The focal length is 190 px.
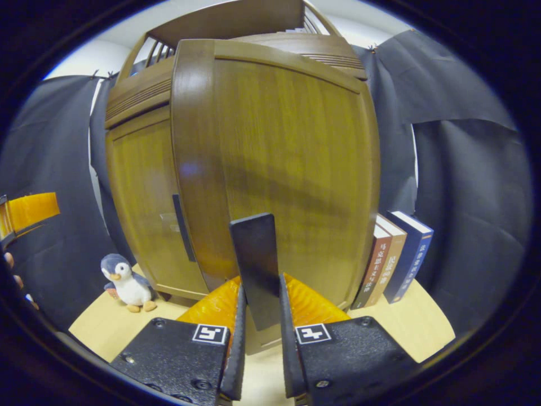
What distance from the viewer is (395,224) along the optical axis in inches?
16.04

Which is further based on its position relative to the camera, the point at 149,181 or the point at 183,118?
the point at 149,181

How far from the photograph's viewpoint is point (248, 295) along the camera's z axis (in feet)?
0.382

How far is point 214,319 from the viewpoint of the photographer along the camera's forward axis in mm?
75

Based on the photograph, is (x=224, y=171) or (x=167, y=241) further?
(x=167, y=241)

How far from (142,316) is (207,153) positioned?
66.3cm

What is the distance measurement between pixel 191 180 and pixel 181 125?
50 millimetres

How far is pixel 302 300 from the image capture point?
0.319ft

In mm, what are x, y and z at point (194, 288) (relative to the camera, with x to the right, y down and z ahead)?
(-195, 254, 393)

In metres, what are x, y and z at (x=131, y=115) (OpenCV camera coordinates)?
(-0.286, -0.211, 0.250)

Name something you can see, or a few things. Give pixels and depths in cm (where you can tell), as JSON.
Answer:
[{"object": "cabinet", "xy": [137, 96], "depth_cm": 23.9}, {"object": "toy penguin", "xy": [125, 282], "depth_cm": 37.1}, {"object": "table", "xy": [407, 327]}]

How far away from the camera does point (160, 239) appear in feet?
1.112

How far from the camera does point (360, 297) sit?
15.23 inches

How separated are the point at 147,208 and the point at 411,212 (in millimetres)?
1239

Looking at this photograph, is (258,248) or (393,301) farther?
(393,301)

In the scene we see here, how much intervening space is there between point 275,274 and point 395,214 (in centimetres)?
45.6

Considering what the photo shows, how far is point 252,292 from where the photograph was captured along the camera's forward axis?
0.388 feet

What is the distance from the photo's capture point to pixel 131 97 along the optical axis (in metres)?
0.239
